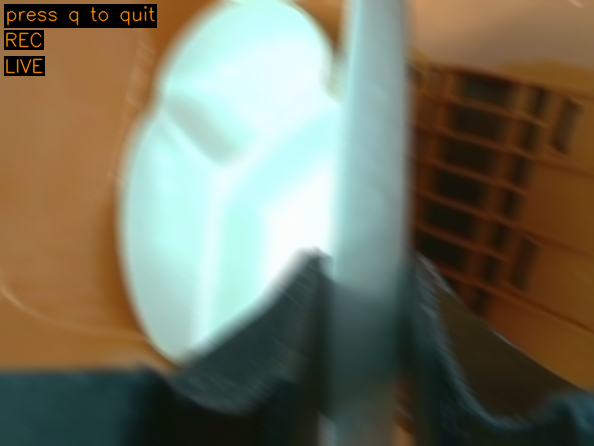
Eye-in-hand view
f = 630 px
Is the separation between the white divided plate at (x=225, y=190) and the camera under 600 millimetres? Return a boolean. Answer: true
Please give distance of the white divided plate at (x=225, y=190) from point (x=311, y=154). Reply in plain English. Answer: Measured point to point, the white divided plate at (x=225, y=190) and point (x=311, y=154) are 63 millimetres apart.
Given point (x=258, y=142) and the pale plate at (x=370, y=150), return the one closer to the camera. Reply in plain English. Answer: Between point (x=258, y=142) and the pale plate at (x=370, y=150), the lens is nearest to the pale plate at (x=370, y=150).
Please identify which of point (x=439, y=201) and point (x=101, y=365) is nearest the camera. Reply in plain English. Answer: Between point (x=439, y=201) and point (x=101, y=365), the one closer to the camera is point (x=439, y=201).
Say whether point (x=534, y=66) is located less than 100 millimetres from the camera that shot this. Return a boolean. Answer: false
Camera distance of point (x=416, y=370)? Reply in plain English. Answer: Point (x=416, y=370) has a depth from the camera of 80 millimetres.
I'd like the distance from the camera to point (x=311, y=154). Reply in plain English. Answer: From where the picture was taken, point (x=311, y=154) is about 327 millimetres away.
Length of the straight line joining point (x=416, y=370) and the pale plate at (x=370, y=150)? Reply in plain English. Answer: The distance from point (x=416, y=370) to the pale plate at (x=370, y=150) is 59 millimetres.
